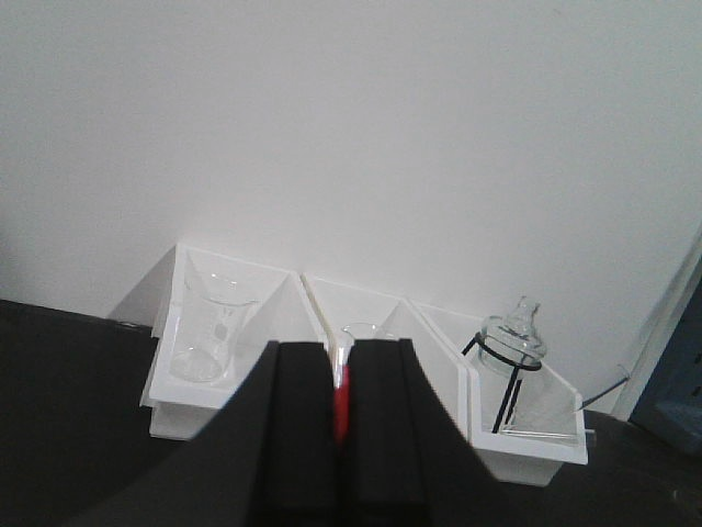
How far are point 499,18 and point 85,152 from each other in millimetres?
504

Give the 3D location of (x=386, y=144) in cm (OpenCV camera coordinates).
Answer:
(6.0, -11.8, 67.3)

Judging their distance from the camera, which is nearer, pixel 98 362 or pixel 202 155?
pixel 98 362

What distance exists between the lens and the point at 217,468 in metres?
0.07

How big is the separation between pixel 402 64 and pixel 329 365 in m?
0.59

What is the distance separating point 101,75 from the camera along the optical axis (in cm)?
56.9

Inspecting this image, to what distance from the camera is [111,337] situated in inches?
24.17

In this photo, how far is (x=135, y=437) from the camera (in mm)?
477

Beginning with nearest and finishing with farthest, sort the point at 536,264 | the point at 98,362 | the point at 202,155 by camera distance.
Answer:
the point at 98,362
the point at 202,155
the point at 536,264

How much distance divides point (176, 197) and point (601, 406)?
764 millimetres

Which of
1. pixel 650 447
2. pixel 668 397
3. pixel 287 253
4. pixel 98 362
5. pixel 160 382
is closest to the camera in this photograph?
pixel 160 382

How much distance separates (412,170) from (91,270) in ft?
1.33

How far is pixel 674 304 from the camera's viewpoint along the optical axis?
0.88m

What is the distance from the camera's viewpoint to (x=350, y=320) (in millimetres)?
715

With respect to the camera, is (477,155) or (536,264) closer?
(477,155)

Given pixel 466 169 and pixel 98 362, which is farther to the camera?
pixel 466 169

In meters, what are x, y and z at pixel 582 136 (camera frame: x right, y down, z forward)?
(0.332, -0.140, 0.741)

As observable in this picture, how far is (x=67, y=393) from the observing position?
0.50m

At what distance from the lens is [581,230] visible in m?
0.79

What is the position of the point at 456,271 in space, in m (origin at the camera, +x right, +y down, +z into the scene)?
(0.166, 0.045, 0.761)

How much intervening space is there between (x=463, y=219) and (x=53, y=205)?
1.645 ft

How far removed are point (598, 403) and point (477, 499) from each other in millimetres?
965

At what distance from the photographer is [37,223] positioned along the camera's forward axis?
0.60m
